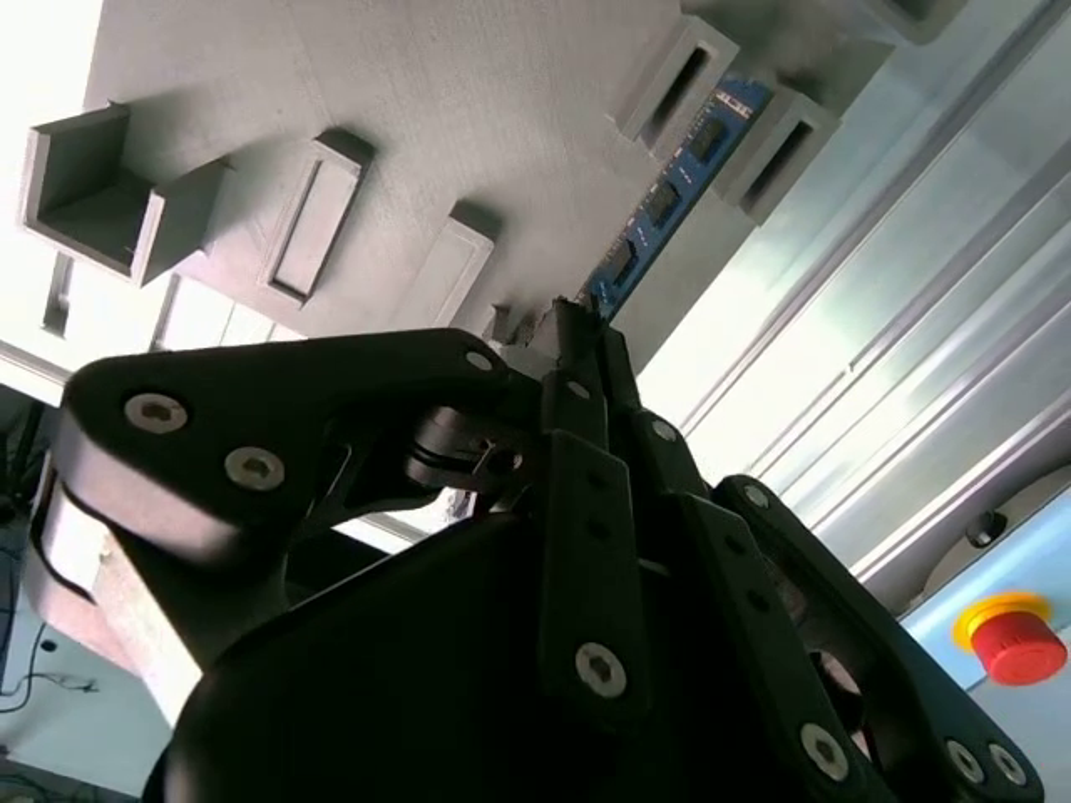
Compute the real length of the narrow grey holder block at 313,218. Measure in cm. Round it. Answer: 6 cm
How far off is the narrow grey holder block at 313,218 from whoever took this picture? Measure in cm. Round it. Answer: 22 cm
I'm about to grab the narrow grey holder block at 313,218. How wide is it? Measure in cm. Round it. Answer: 2 cm
